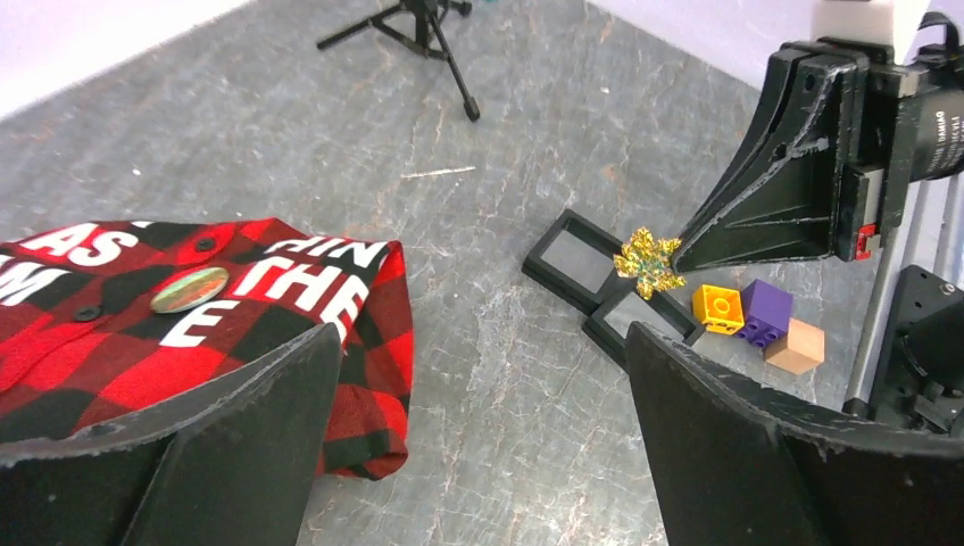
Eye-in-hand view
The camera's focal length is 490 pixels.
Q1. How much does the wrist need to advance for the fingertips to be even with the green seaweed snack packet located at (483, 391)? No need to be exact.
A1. No green seaweed snack packet in view, so I can't say.

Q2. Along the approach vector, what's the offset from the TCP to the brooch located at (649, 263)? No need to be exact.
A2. 10 cm or so.

